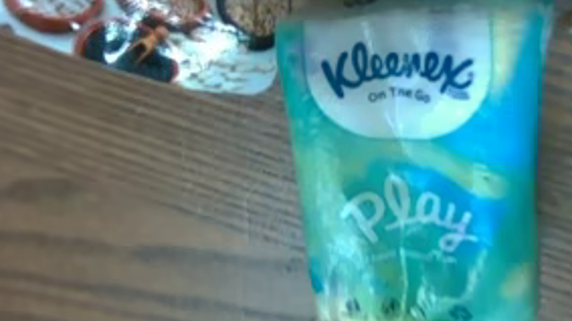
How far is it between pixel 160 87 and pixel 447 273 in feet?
0.284

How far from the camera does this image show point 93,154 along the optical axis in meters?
0.188

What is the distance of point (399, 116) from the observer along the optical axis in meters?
0.127

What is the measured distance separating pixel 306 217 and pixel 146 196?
0.063 metres

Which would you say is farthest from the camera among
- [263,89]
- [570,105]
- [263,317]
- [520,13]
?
[263,317]

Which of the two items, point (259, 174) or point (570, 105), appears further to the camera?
point (259, 174)

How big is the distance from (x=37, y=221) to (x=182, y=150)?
5.8 centimetres

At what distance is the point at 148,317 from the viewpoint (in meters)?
0.209

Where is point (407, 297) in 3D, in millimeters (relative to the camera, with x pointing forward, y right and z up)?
(142, 27, -30)

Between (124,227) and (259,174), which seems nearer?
(259,174)

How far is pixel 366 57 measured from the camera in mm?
125

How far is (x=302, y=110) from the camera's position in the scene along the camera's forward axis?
0.133 m

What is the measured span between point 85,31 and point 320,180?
0.062m

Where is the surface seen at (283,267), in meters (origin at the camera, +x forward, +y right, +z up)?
(0.186, 0.000, -0.030)

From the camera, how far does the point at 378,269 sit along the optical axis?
5.56 inches

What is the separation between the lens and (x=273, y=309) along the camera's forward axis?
0.634ft

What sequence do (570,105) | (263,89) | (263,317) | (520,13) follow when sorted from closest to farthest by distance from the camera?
1. (520,13)
2. (570,105)
3. (263,89)
4. (263,317)

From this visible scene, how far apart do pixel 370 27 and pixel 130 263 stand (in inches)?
4.51

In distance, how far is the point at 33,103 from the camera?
18.7 cm

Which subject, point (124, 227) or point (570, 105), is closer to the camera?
point (570, 105)

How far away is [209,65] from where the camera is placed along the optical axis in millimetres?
154

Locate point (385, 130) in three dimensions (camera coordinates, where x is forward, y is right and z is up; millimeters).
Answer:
(129, 20, 6)
